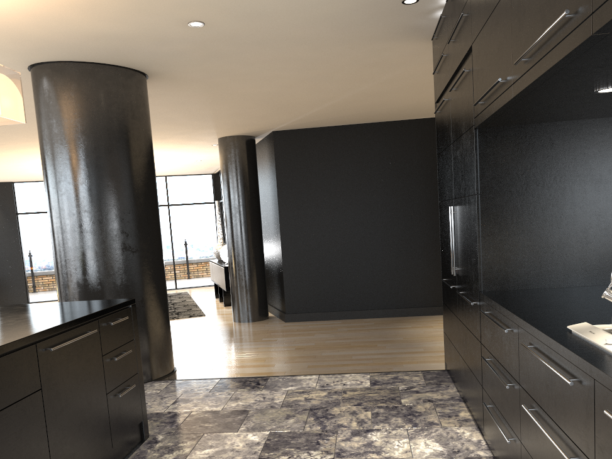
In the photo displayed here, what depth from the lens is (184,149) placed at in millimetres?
9218

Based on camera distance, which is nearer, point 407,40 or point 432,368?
point 407,40

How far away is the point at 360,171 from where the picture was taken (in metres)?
7.86

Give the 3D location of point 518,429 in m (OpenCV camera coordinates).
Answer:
(0.85, 0.80, 2.14)

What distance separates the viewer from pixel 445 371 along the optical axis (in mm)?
4204

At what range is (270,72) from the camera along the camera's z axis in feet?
16.2

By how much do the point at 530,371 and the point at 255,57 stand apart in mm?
3336

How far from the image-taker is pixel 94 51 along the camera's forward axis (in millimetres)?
4062

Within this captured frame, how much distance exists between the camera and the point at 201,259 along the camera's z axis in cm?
1362

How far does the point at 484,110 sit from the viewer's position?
2585 millimetres

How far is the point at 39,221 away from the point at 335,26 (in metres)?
10.8

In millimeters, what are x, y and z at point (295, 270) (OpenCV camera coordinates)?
(-145, 596, 7992)

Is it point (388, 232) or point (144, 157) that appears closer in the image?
point (144, 157)

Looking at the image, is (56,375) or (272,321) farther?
(272,321)

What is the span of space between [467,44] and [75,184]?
2.95 metres

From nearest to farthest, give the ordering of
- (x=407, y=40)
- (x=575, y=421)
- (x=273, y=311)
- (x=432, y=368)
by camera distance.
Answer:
(x=575, y=421) < (x=407, y=40) < (x=432, y=368) < (x=273, y=311)

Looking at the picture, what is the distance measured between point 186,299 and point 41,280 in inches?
152

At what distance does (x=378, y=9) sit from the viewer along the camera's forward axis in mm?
3642

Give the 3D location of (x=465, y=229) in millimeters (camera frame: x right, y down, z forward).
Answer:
(902, 4, 3148)

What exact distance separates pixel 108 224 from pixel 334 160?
13.7ft

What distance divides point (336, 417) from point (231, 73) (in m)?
3.02

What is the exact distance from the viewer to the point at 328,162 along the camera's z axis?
791 centimetres

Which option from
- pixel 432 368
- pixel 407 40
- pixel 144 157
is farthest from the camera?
pixel 432 368
